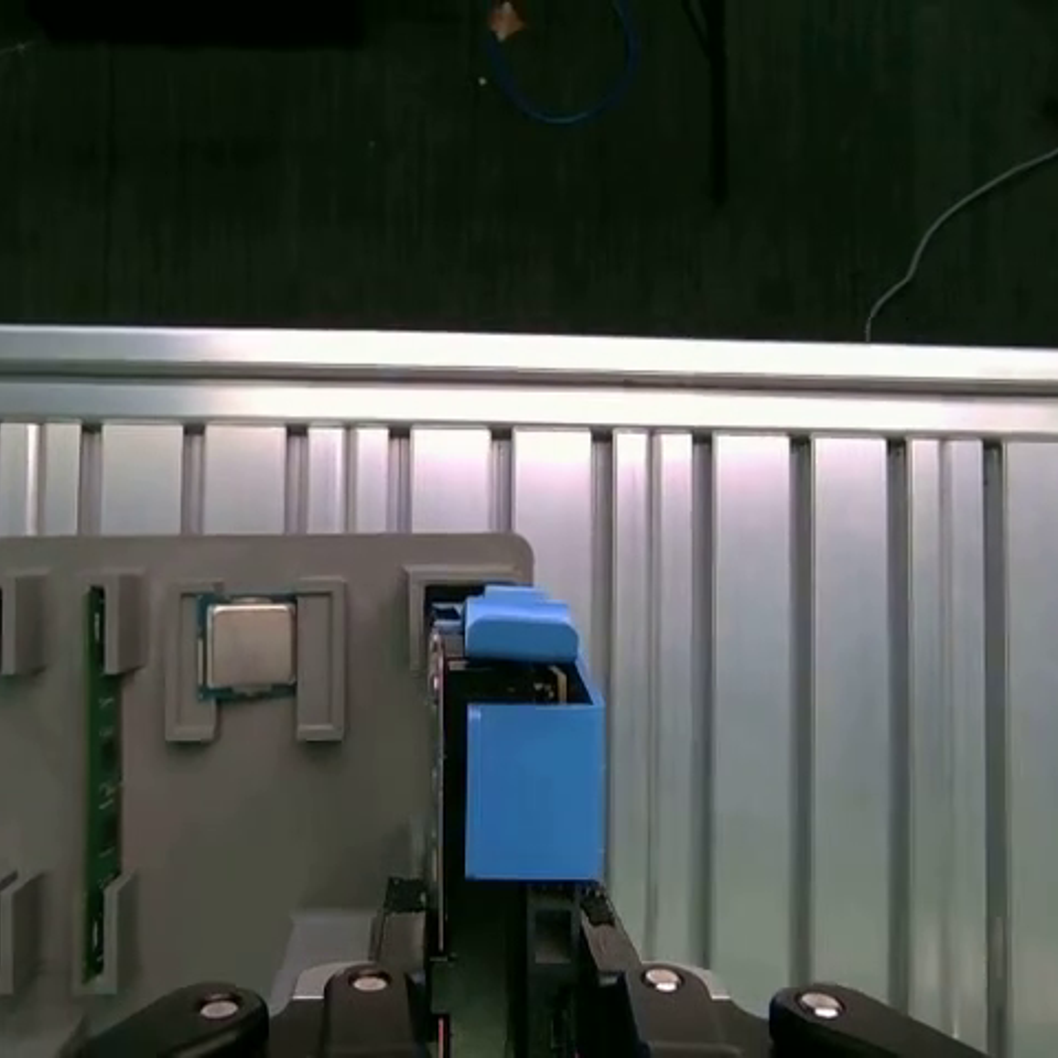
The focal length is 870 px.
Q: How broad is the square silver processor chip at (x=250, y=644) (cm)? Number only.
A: 3.1
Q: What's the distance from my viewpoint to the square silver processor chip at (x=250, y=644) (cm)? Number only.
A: 31.7
